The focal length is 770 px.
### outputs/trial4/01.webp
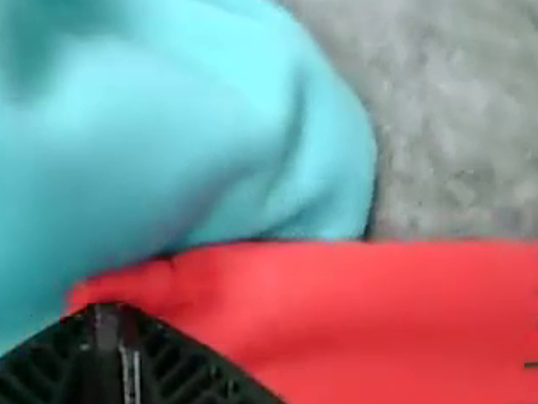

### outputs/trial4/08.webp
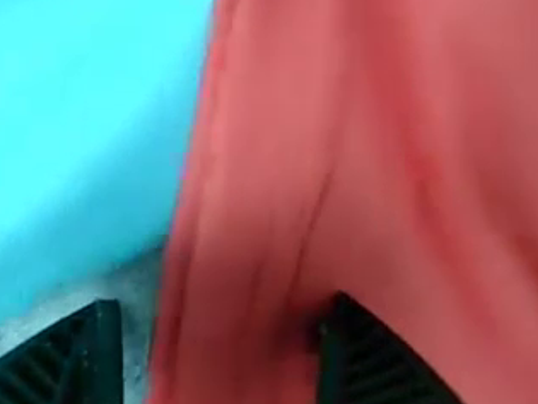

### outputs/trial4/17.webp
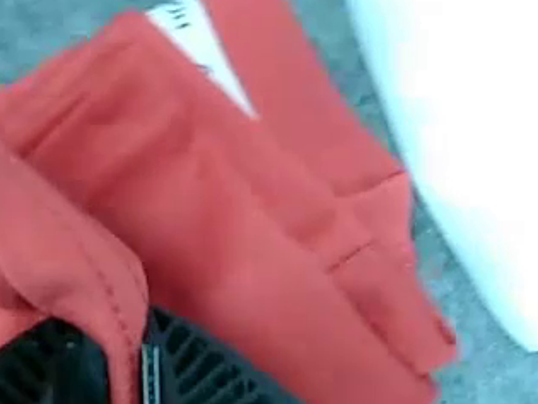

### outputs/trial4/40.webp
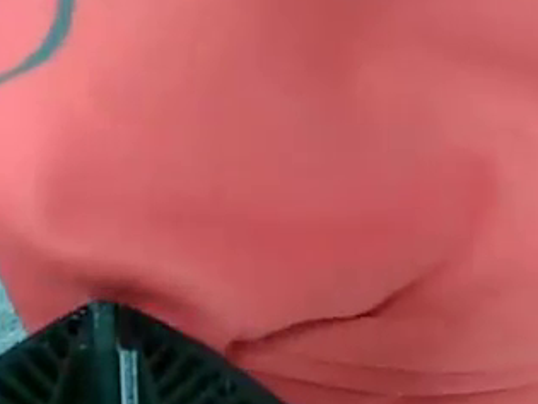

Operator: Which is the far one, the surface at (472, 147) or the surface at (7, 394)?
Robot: the surface at (472, 147)
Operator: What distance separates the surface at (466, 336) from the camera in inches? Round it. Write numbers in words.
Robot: six inches
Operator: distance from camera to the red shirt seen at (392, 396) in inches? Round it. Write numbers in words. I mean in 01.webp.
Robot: five inches
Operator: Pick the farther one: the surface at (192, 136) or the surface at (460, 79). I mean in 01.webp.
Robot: the surface at (460, 79)
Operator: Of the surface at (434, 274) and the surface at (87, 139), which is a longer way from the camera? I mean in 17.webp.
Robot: the surface at (434, 274)
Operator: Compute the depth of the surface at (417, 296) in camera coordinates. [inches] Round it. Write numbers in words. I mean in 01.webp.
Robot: five inches
